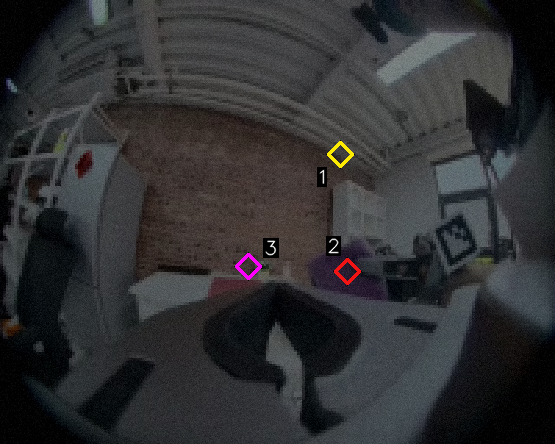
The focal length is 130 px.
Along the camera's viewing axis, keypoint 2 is 21 cm out.
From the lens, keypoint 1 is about 186 cm away.
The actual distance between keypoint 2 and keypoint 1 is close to 222 cm.
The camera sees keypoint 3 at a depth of 125 cm.
